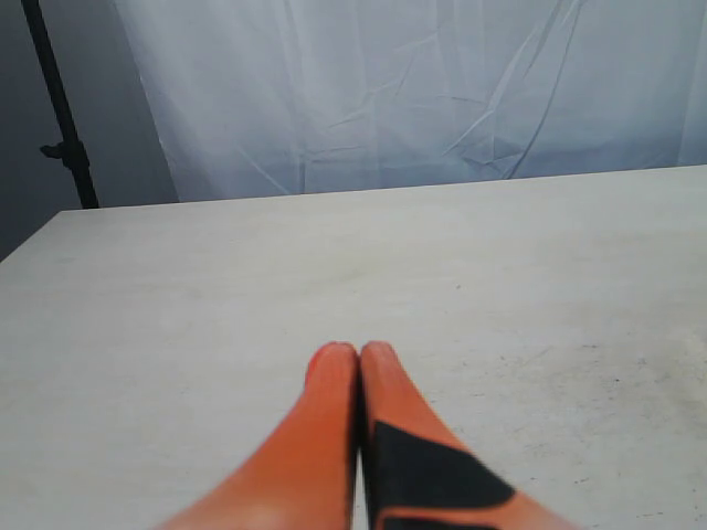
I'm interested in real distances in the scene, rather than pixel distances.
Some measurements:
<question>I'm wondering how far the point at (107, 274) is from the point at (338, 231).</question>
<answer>230 mm</answer>
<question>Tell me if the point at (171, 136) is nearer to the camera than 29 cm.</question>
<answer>no</answer>
